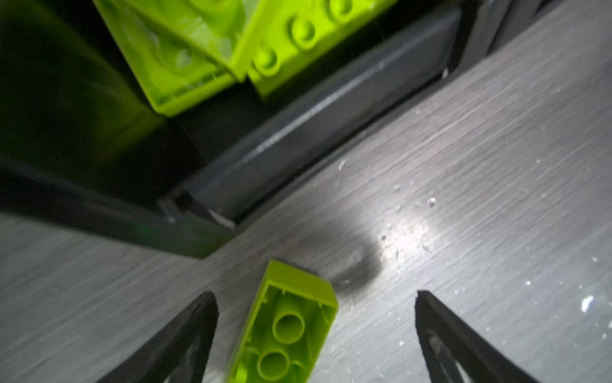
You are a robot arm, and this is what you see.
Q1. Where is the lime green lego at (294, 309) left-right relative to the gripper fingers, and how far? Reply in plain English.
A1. Around 7 mm left.

